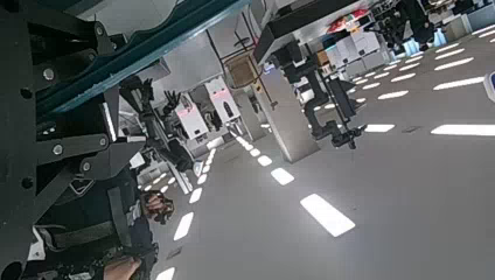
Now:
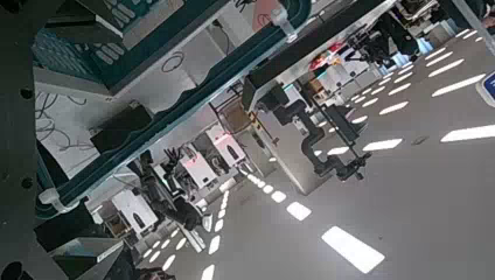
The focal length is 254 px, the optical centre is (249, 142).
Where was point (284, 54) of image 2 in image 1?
[308, 8]
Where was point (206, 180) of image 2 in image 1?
[197, 132]
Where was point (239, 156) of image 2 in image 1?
[234, 115]
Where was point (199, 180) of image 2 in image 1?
[190, 131]
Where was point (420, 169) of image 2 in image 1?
[405, 155]
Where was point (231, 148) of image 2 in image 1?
[227, 105]
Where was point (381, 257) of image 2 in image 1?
[352, 224]
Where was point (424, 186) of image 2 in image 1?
[405, 170]
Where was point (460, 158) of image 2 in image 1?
[444, 150]
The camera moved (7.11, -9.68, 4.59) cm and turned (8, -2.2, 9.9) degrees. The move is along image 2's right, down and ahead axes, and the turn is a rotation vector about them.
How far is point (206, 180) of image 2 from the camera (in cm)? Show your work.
In image 1: (197, 132)
Lens distortion: small
With the camera's turn undone = (197, 132) rotated by (-8, 2.2, -9.9) degrees = (209, 176)
Disparity in y = 176 - 180 = -4 px, too small to triangulate
Depth by eye ≈ 624.1 cm
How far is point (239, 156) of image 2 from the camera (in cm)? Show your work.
In image 1: (234, 115)
Lens distortion: small
With the camera's turn undone = (234, 115) rotated by (-8, 2.2, -9.9) degrees = (242, 153)
Disparity in x = 242 - 239 = 3 px, too small to triangulate
Depth by eye ≈ 651.4 cm
